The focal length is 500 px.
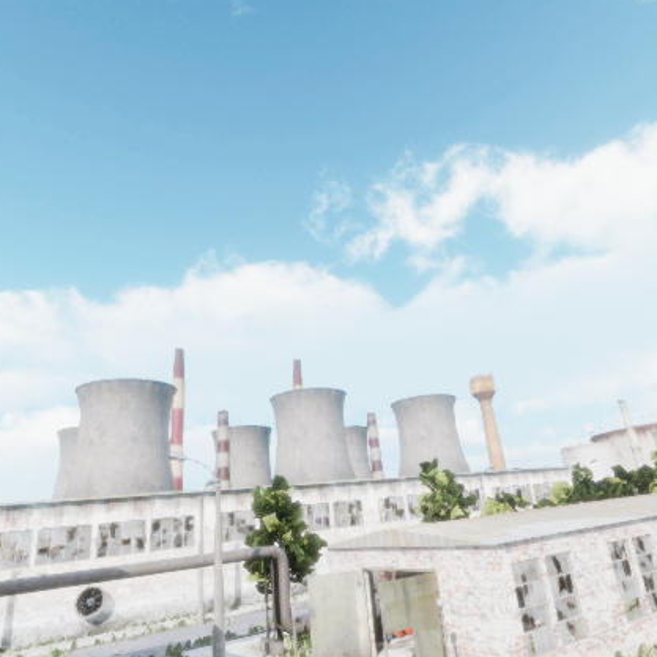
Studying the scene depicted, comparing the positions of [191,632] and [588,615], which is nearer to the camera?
[588,615]

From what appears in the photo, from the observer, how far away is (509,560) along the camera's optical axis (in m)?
18.7

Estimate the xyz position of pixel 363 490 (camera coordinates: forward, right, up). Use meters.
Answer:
(55.27, 4.06, -17.84)

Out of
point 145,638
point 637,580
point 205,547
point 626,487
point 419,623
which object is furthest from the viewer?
point 626,487

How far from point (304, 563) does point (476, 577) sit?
14563mm

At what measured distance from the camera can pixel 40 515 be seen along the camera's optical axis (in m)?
40.7

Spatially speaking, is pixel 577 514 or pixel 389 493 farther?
pixel 389 493

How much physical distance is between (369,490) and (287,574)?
91.5 feet

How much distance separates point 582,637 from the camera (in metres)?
19.8

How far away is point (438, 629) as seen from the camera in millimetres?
19187

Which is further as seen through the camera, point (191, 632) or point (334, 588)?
point (191, 632)

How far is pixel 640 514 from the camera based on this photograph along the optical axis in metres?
24.6

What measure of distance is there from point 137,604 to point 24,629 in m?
7.64

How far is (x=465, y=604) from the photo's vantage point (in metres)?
19.5

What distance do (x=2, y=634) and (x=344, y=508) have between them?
44.7m

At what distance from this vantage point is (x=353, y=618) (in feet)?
80.9

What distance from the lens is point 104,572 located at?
24814mm

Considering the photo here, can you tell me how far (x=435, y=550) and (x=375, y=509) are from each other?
35.6 metres

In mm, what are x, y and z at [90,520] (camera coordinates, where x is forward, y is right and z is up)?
(42164, -19010, -15609)

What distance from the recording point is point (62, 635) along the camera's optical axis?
38.8 metres

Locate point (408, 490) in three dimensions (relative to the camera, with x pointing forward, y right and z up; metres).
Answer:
(58.16, 9.57, -18.87)

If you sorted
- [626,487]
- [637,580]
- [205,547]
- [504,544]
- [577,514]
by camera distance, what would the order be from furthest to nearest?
1. [626,487]
2. [205,547]
3. [577,514]
4. [637,580]
5. [504,544]

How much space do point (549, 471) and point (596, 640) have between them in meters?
56.4
